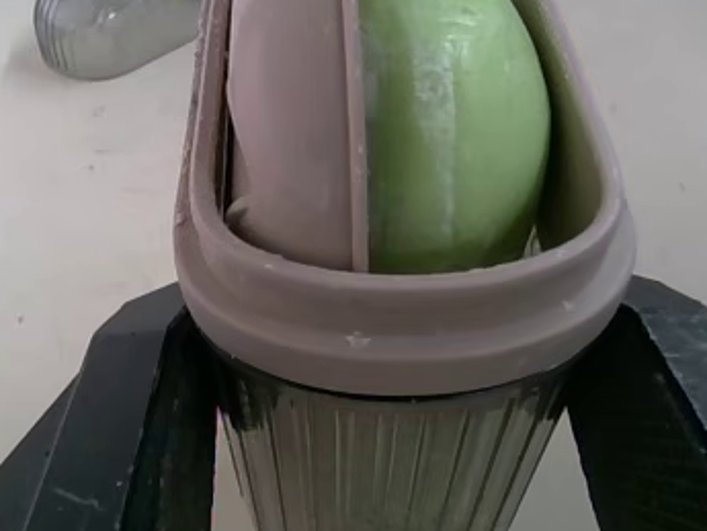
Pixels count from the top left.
please estimate depth for the pinkish insert at <287, 72>
In millimeters, please. Leave out the unit.
=> 70
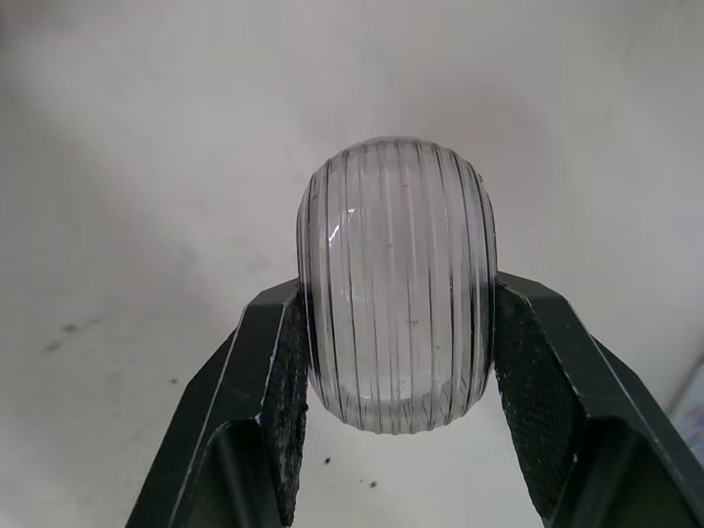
please estimate depth for the point at <166, 446>
In millimeters, please. Leave out the unit.
=> 58
